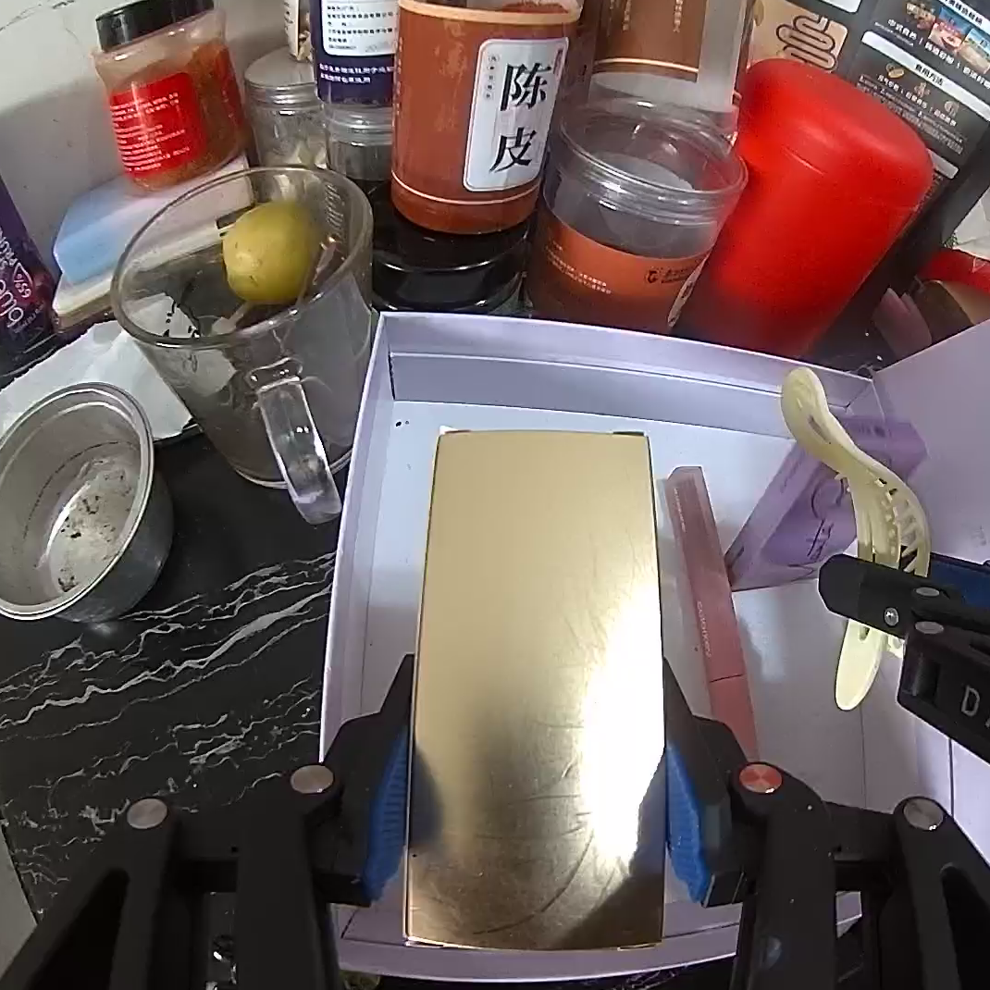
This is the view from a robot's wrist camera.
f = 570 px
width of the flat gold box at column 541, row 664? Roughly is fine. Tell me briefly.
Roughly 0.04 metres.
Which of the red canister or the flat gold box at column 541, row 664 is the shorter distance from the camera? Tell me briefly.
Should be the flat gold box.
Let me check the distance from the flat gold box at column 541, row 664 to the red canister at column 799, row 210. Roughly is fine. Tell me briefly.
Estimated: 0.22 metres.
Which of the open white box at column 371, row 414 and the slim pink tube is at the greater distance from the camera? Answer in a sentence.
My answer is the slim pink tube.
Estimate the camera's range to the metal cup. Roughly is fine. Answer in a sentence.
Its depth is about 0.20 metres.
